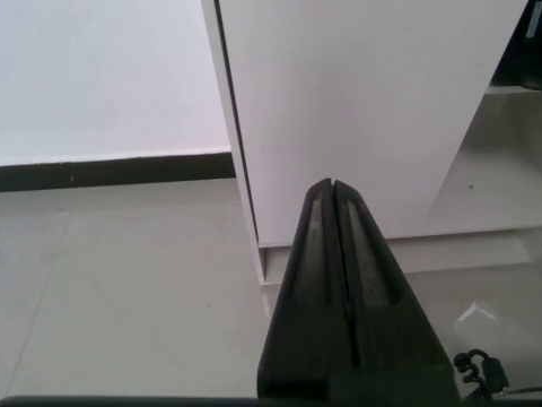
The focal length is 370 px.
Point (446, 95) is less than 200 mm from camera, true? No.
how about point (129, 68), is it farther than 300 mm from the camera Yes.
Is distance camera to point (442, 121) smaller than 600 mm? Yes.
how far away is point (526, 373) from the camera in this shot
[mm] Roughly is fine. About 382 mm.
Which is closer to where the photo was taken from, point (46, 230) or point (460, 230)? Going with point (460, 230).
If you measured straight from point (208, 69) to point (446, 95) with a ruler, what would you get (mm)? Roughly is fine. roughly 282 mm
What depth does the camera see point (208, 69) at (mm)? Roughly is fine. I'd say 434 mm.
